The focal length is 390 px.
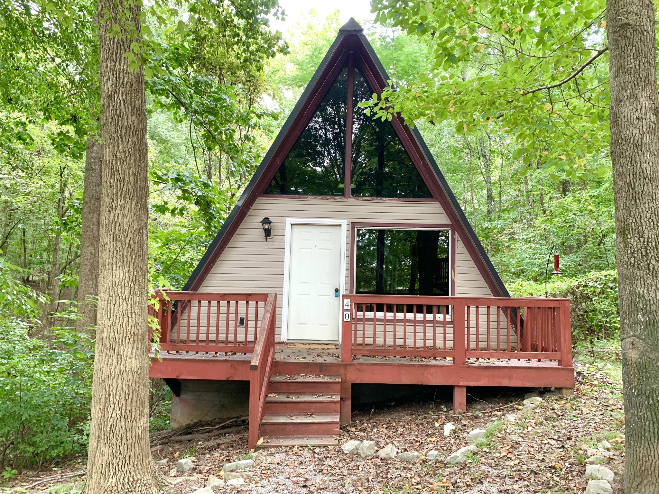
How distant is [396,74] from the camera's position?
16.5 metres

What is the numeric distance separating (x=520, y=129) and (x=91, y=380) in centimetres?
730

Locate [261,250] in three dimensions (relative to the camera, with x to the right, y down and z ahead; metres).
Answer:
(-1.20, 0.06, 6.80)

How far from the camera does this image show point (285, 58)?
1781cm

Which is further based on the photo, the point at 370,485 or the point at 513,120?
the point at 513,120

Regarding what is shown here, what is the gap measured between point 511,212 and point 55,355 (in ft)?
53.6

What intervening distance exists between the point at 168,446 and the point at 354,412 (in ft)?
8.83

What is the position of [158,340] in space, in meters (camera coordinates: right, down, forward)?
(-2.04, 1.12, 4.64)

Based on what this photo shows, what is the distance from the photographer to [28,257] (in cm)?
1658

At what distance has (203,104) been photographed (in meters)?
8.04

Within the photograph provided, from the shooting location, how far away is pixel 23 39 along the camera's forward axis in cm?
659

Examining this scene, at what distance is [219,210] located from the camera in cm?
995

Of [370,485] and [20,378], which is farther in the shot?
[20,378]

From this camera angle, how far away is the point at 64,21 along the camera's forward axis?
4.34 meters

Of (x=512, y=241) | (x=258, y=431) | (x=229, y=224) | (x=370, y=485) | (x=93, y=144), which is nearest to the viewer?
(x=370, y=485)

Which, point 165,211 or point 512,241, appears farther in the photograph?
point 512,241

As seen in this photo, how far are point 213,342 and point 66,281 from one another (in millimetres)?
4828

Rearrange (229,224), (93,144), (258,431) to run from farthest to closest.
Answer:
(93,144)
(229,224)
(258,431)

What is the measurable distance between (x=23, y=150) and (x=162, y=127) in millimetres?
6919

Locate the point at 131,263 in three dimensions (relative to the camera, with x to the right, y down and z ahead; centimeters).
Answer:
(-175, 15, 344)

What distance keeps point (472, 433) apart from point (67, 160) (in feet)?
44.2

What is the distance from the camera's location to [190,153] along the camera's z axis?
18.8 metres

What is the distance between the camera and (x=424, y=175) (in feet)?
21.9
